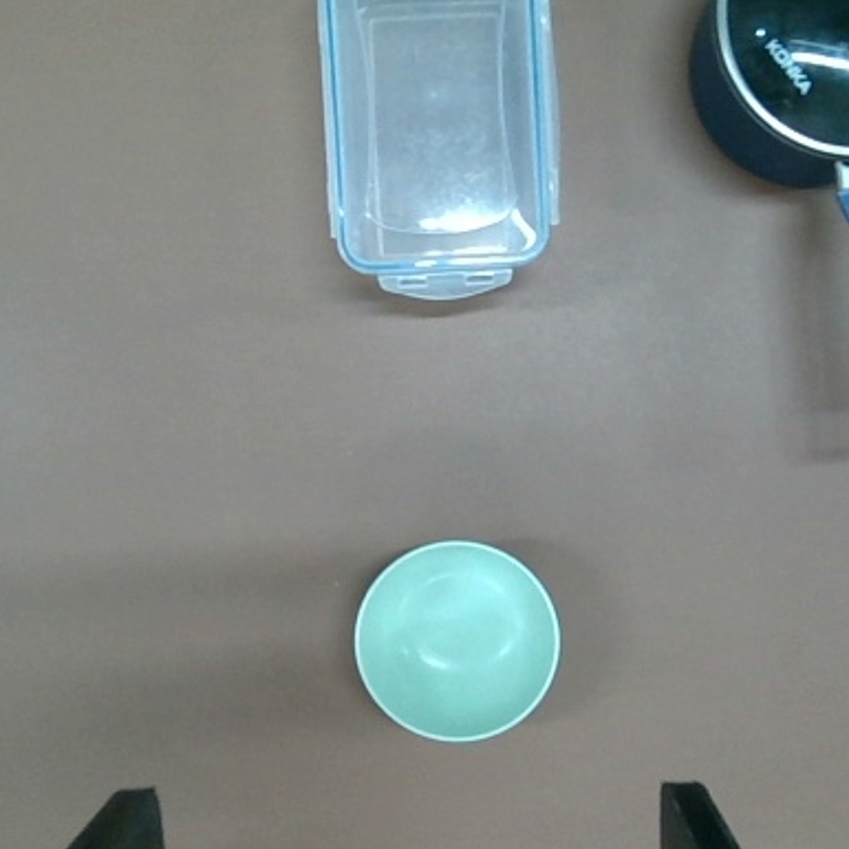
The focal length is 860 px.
<question>Project the fingertip-to-green bowl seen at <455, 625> vector onto the approach axis: how long is it?
A) 16 cm
B) 44 cm
C) 26 cm</question>
<answer>B) 44 cm</answer>
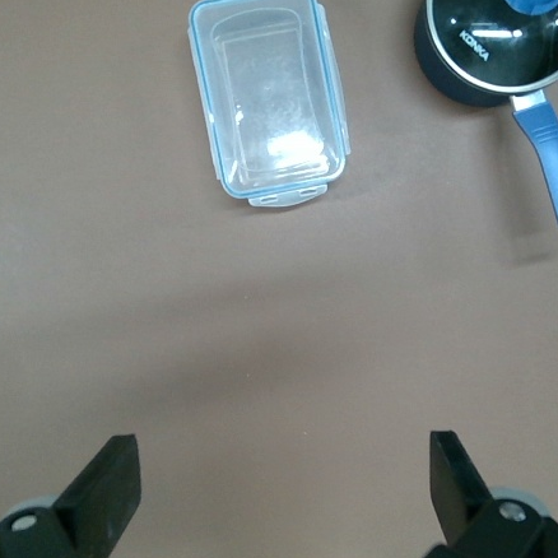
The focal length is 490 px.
<question>Project the fingertip-to-blue handle seen at <536, 120> vector onto the approach axis: how long is it?
A) 70 cm
B) 49 cm
C) 35 cm</question>
<answer>C) 35 cm</answer>
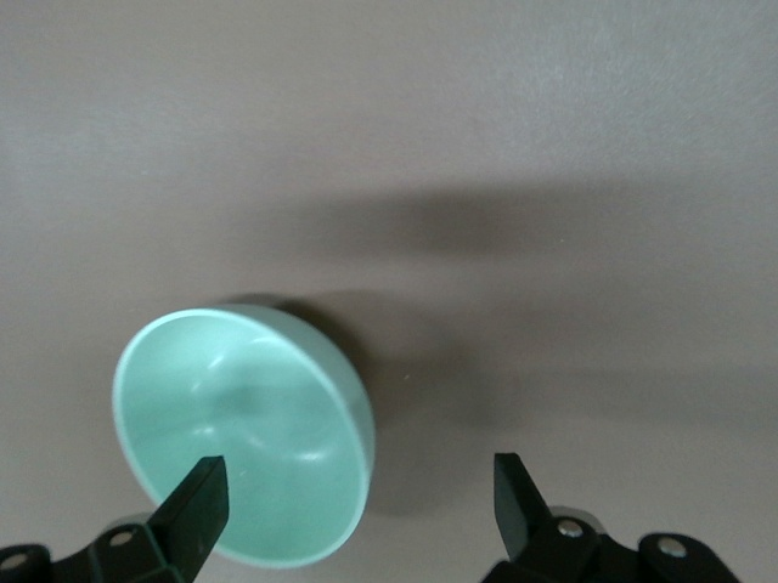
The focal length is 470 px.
<question>Project the fingertip-to-green bowl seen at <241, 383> vector onto the approach axis: how long is it?
A) 10 cm
B) 22 cm</question>
<answer>A) 10 cm</answer>
